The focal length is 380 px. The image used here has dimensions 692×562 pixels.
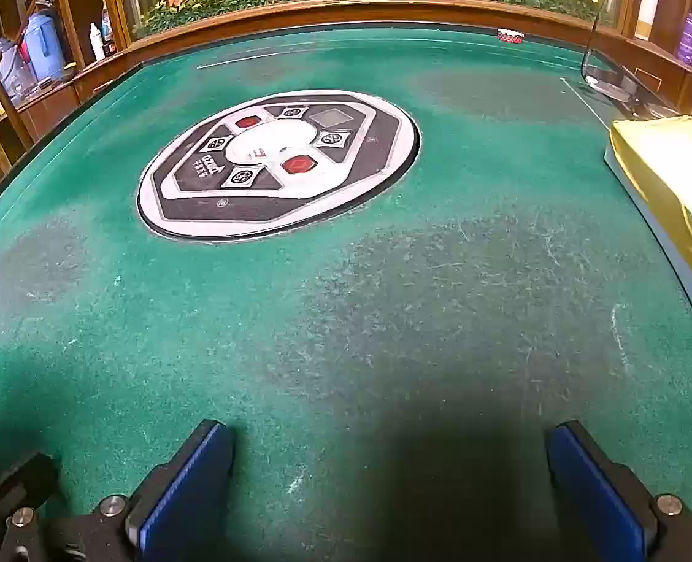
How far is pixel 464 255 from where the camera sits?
6.27 inches

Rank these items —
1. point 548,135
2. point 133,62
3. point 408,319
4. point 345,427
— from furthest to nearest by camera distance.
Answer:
point 133,62 → point 548,135 → point 408,319 → point 345,427

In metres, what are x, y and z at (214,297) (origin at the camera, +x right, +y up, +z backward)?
(-0.057, -0.007, -0.157)

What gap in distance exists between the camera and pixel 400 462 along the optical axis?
10.5cm

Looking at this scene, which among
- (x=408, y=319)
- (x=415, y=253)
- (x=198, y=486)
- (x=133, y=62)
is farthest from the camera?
(x=133, y=62)

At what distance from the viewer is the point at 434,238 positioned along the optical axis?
0.17m

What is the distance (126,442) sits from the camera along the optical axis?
0.380 feet

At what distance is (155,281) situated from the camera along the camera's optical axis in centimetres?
16.9

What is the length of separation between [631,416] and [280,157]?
230 millimetres

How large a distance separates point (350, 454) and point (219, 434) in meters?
0.04

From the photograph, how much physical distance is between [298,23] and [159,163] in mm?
1070

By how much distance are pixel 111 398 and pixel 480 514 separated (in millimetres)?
144

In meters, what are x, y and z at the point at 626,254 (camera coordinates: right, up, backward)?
(0.140, 0.017, -0.152)

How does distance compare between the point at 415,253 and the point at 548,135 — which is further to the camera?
the point at 548,135

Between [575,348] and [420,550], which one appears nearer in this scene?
[420,550]

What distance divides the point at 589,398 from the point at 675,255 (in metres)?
0.10

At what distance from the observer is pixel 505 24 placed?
3.028ft

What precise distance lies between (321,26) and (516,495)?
0.64 meters

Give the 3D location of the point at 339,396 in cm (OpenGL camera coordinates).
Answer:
(-0.3, -3.8, -12.2)

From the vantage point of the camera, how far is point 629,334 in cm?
12.3

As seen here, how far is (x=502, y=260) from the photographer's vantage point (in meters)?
0.15

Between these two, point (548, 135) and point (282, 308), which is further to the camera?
point (548, 135)

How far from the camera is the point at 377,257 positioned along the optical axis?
0.16 meters
